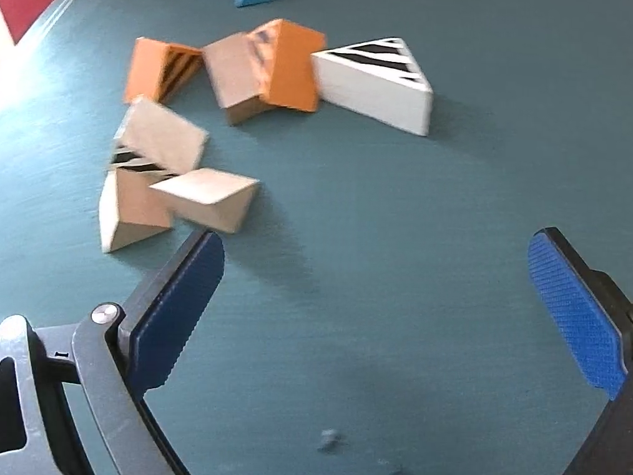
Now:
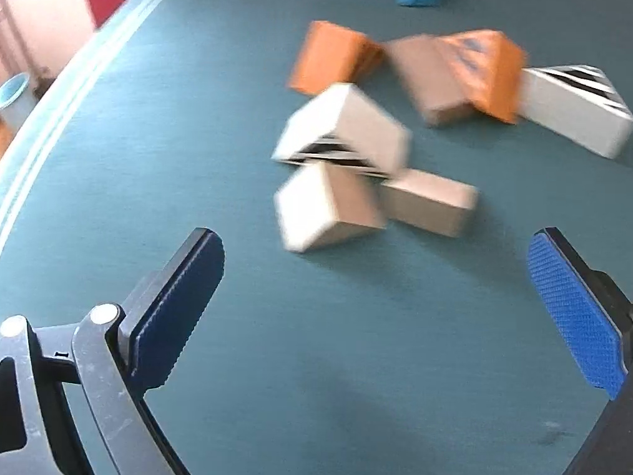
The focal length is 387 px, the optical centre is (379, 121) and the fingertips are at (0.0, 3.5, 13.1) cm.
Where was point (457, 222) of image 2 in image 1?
[231, 217]
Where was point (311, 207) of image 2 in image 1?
[110, 212]
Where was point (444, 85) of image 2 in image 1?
[240, 81]
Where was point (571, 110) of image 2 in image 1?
[367, 89]
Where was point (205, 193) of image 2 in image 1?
[52, 208]
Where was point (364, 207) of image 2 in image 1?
[158, 208]
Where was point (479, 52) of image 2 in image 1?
[266, 43]
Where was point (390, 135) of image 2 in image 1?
[184, 138]
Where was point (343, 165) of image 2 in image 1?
[140, 171]
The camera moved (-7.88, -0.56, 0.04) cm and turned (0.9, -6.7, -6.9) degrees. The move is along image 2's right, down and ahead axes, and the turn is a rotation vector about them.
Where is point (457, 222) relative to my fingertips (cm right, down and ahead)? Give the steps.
Same point in image 1: (231, 217)
Lens distortion: too large to triangulate
Depth by eye ~ 14.5 cm
Right of the camera ~ 3.1 cm
Down from the camera ~ 3.9 cm
From the fingertips = (right, down, depth) - fingertips = (3.1, 3.9, 14.5) - (0.0, 3.5, 13.1) = (3.1, 0.4, 1.4) cm
Between the fingers? maybe
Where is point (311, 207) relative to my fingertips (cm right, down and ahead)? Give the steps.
Same point in image 1: (110, 212)
Lens distortion: too large to triangulate
Depth by eye ~ 14.8 cm
Right of the camera = (x - centre x) * depth / focal length = (311 - 379) * 14.8 / 387 = -2.6 cm
Down from the camera = (y - centre y) * depth / focal length = (207 - 121) * 14.8 / 387 = 3.3 cm
From the fingertips = (right, down, depth) - fingertips = (-2.6, 3.3, 14.8) - (0.0, 3.5, 13.1) = (-2.6, -0.2, 1.7) cm
Between the fingers? no
